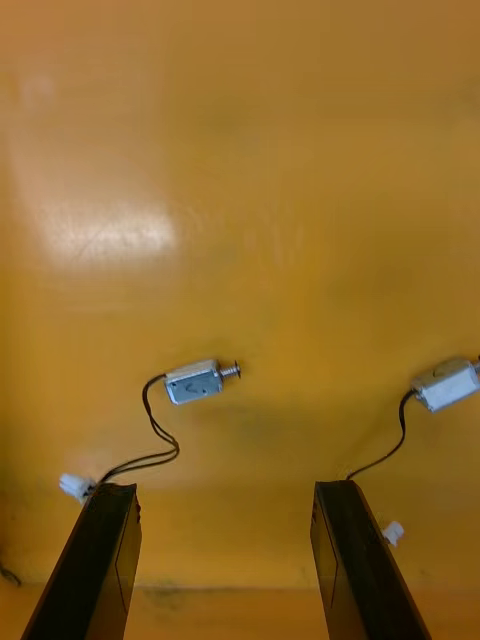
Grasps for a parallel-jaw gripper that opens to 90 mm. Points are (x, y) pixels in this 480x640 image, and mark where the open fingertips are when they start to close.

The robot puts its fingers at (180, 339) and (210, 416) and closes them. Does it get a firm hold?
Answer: Yes

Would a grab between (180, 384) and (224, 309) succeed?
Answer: No

